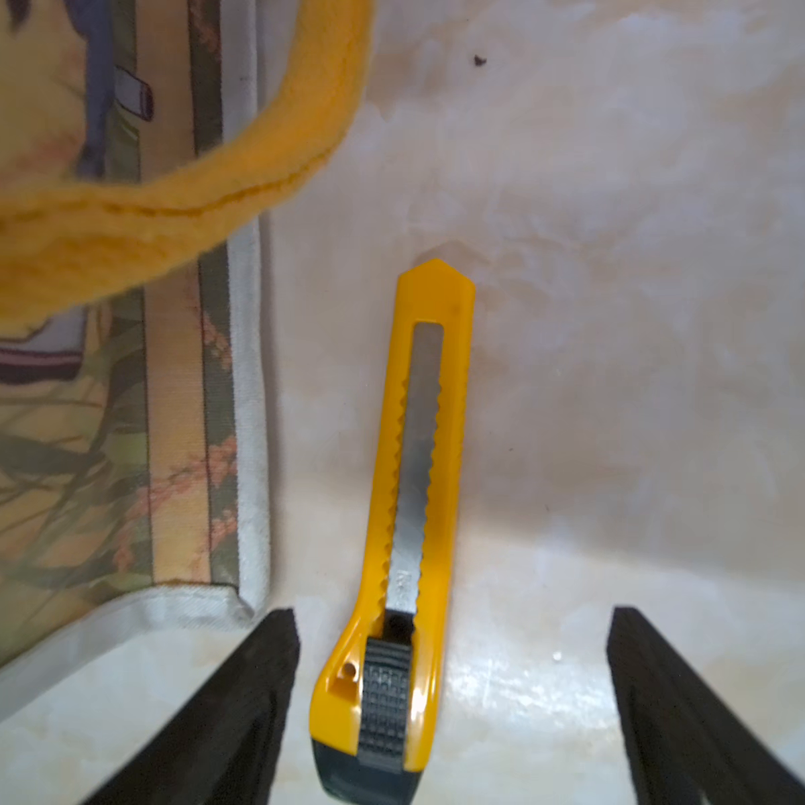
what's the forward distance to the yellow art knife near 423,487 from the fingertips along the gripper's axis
It's 4.4 cm.
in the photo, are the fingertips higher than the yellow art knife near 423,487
No.
